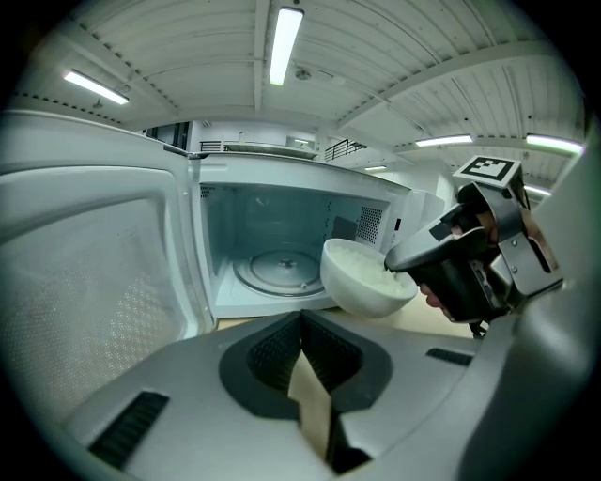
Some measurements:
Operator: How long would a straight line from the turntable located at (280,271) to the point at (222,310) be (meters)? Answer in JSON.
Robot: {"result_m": 0.147}
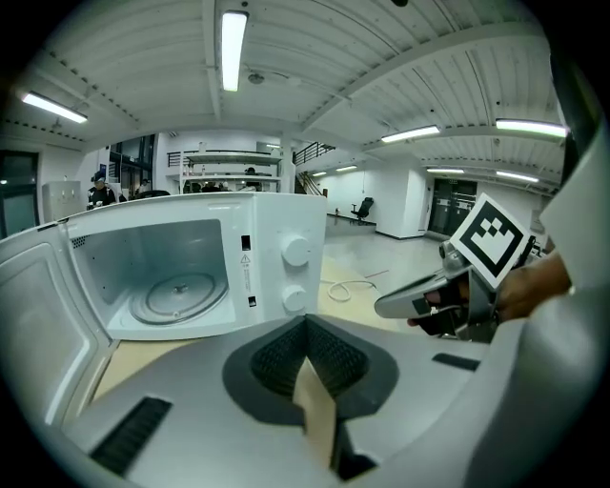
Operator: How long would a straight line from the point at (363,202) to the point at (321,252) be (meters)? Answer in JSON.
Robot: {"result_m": 5.553}
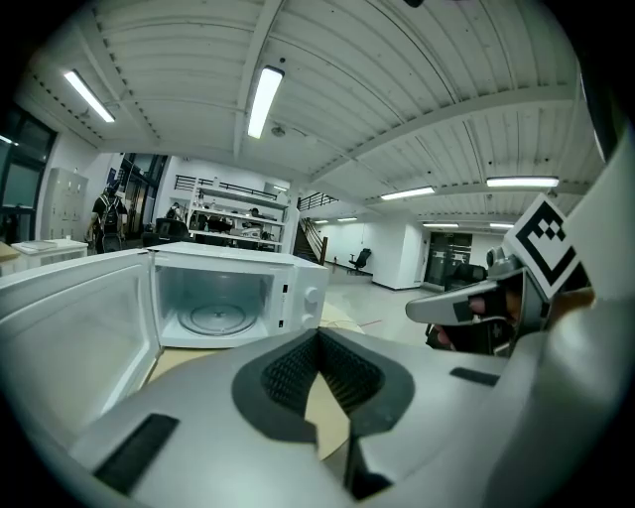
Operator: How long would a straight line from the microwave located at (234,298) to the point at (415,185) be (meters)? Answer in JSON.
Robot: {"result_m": 4.193}
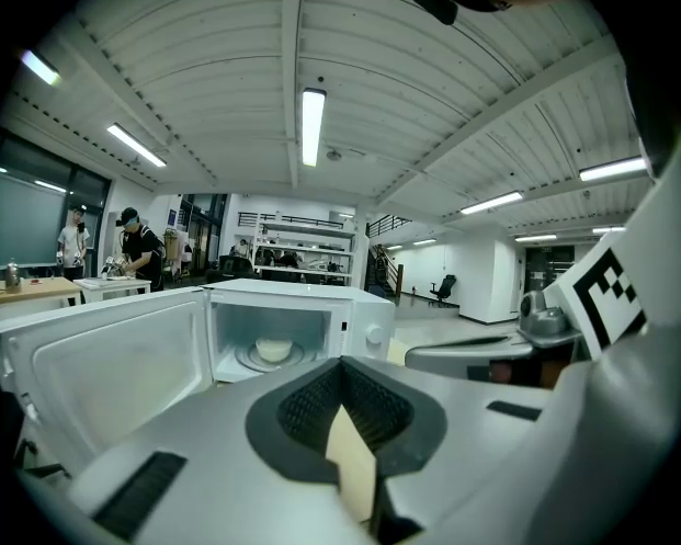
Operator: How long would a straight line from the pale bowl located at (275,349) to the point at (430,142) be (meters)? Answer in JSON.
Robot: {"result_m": 2.781}
